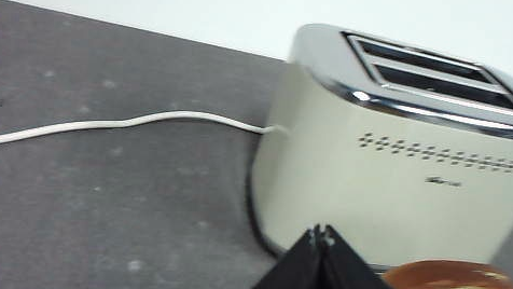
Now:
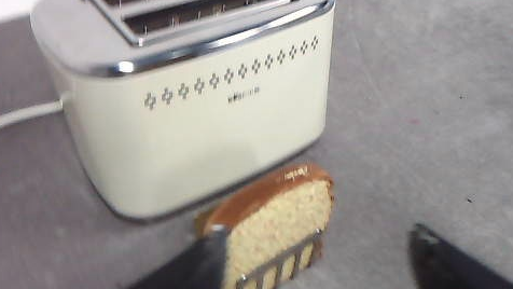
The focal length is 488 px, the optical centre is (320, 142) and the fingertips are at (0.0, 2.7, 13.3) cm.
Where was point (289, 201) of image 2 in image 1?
out of view
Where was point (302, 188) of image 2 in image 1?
out of view
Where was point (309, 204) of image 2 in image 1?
out of view
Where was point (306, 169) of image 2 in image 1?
[507, 279]
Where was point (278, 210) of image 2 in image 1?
out of view
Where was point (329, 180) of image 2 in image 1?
out of view
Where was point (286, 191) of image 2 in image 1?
[478, 288]
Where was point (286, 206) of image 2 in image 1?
out of view
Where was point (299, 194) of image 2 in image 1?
out of view
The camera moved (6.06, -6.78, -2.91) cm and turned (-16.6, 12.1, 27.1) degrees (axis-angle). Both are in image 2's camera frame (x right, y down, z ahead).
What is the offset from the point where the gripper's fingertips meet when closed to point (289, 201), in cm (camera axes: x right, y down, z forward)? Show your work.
Match in image 1: out of view, so can't triangulate
Depth ≈ 34.0 cm
Right of the camera = (x − centre x) × depth ÷ focal length = (289 − 320) × 34.0 ÷ 488 = -2.2 cm
Down from the camera = (y − centre y) × depth ÷ focal length = (201 − 142) × 34.0 ÷ 488 = 4.1 cm
From the fingertips = (right, down, depth) − fingertips = (-2.2, 4.1, 34.0) − (0.0, 2.7, 13.3) = (-2.2, 1.4, 20.7) cm
Between the fingers? no
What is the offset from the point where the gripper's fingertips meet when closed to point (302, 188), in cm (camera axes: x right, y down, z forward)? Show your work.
Match in image 1: out of view, so can't triangulate
Depth ≈ 34.2 cm
Right of the camera = (x − centre x) × depth ÷ focal length = (302 − 320) × 34.2 ÷ 488 = -1.3 cm
Down from the camera = (y − centre y) × depth ÷ focal length = (188 − 142) × 34.2 ÷ 488 = 3.2 cm
From the fingertips = (right, down, depth) − fingertips = (-1.3, 3.2, 34.2) − (0.0, 2.7, 13.3) = (-1.3, 0.5, 20.9) cm
Between the fingers? no
